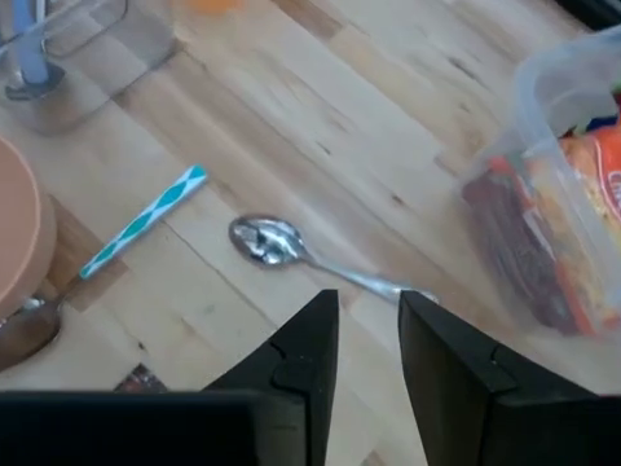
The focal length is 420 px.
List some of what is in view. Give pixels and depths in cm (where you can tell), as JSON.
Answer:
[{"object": "clear container", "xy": [58, 52]}, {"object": "teal-handled spoon", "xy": [148, 216], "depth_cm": 32.8}, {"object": "metal spoon", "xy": [268, 242], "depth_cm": 33.8}]

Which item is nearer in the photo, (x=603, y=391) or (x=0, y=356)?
(x=0, y=356)

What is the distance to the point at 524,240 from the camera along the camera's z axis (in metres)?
0.279

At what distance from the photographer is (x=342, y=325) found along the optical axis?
0.328m

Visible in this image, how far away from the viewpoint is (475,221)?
339 mm

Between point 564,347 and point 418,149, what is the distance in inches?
8.28

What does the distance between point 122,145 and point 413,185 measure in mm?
249

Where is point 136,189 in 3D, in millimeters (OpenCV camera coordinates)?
(-140, -35, 345)

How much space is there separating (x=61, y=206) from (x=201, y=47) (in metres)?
0.183

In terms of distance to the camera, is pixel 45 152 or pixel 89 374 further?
pixel 45 152

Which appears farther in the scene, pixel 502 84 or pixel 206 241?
pixel 502 84

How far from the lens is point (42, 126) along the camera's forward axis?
352 mm

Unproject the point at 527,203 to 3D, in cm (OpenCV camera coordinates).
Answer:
(14.0, -1.9, 26.3)

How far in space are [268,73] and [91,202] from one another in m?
0.187

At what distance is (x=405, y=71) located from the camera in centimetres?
39.8

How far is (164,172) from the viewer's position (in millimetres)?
351

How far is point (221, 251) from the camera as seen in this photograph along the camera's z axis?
1.106 feet

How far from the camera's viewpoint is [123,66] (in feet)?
1.176
